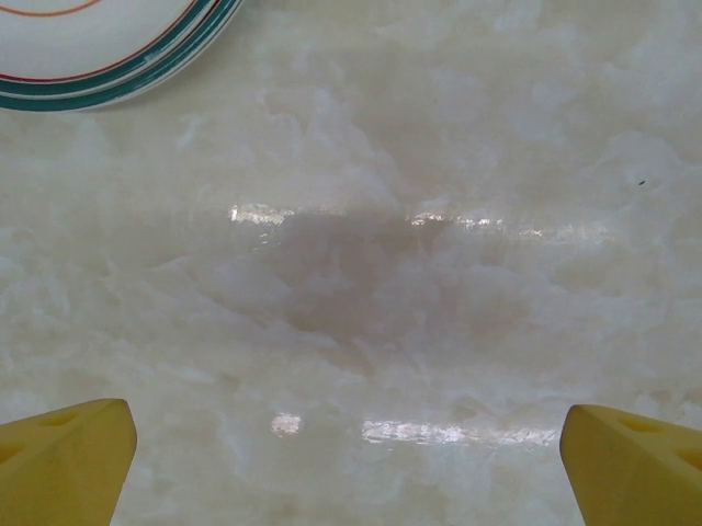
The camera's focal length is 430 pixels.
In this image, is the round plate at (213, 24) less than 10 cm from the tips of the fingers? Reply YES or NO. NO
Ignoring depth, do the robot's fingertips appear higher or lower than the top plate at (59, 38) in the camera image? lower
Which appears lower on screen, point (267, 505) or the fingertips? point (267, 505)
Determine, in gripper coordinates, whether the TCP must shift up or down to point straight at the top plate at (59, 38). up
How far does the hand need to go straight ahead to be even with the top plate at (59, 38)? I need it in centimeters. about 13.2 cm
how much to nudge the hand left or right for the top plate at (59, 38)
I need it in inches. left 4.8 in
